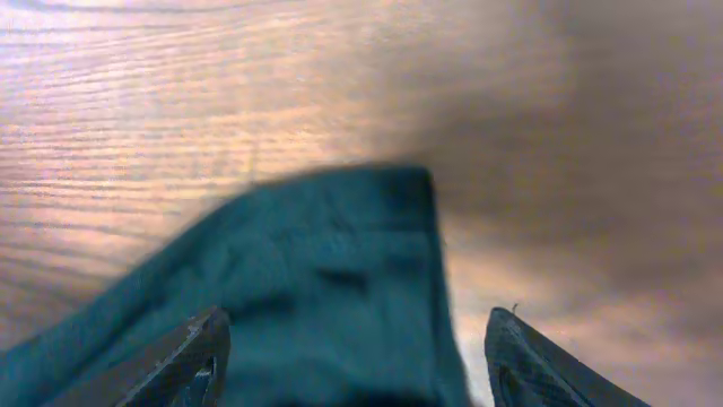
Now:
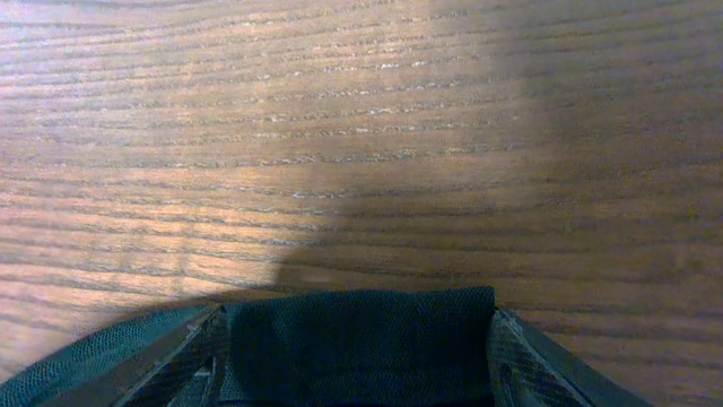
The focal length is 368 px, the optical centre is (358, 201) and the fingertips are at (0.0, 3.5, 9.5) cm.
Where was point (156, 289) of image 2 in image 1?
[238, 185]
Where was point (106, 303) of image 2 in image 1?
[209, 196]
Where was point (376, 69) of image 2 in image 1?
[360, 44]
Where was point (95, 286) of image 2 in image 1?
[200, 187]
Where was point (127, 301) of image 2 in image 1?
[221, 193]
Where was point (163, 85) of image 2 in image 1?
[226, 62]
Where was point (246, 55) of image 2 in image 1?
[278, 41]
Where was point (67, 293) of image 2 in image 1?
[182, 193]
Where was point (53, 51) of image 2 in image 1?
[145, 45]
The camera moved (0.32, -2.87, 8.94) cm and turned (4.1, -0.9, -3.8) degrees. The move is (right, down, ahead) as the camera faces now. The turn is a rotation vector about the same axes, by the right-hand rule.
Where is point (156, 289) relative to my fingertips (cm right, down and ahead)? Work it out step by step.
Match in image 1: (238, 185)
Lens distortion: small
Corrected for the turn = (238, 185) rotated by (-4.1, 0.9, 3.8) degrees = (245, 204)
Parallax in x = 245 − 156 = 89 px
Pixels from centre = 245 − 358 = -113 px
Depth = (focal length × move right − pixels from centre × move ahead) / parallax = (368 × 0.32 − (-113) × 8.94) / 89 = (117.76 − (-1010.22)) / 89 = 1127.98 / 89 = 12.7 cm
Right of the camera = (x − centre x) × depth / focal length = (156 − 358) × 12.7 / 368 = -7.0 cm
Down from the camera = (y − centre y) × depth / focal length = (289 − 201) × 12.7 / 368 = 3.0 cm
Offset = (right, down, depth) − fingertips = (-7.0, 3.0, 12.7) − (0.0, 3.5, 9.5) = (-7.0, -0.5, 3.2) cm
Between the fingers? no
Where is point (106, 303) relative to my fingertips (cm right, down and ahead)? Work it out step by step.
Match in image 1: (209, 196)
Lens distortion: small
Corrected for the turn = (209, 196) rotated by (-4.1, 0.9, 3.8) degrees = (215, 213)
Parallax in x = 215 − 106 = 109 px
Pixels from centre = 215 − 358 = -143 px
Depth = (focal length × move right − pixels from centre × move ahead) / parallax = (368 × 0.32 − (-143) × 8.94) / 109 = (117.76 − (-1278.42)) / 109 = 1396.18 / 109 = 12.8 cm
Right of the camera = (x − centre x) × depth / focal length = (106 − 358) × 12.8 / 368 = -8.8 cm
Down from the camera = (y − centre y) × depth / focal length = (303 − 201) × 12.8 / 368 = 3.5 cm
Offset = (right, down, depth) − fingertips = (-8.8, 3.5, 12.8) − (0.0, 3.5, 9.5) = (-8.8, 0.0, 3.3) cm
Between the fingers? no
